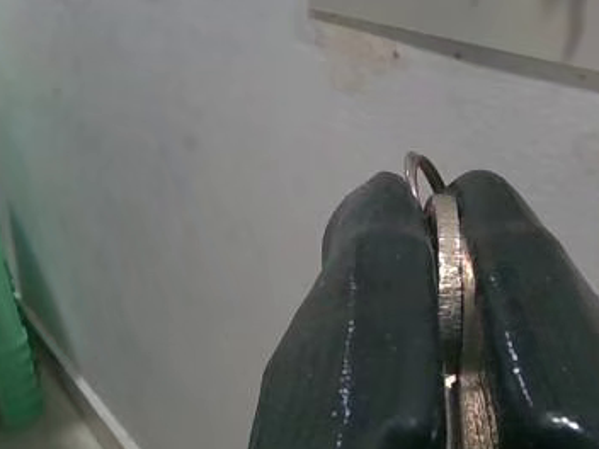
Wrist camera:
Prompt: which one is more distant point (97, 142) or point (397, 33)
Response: Looks like point (97, 142).

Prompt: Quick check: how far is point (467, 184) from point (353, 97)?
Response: Around 41.1 cm.

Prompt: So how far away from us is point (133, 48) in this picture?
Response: I'd estimate 78.9 cm.

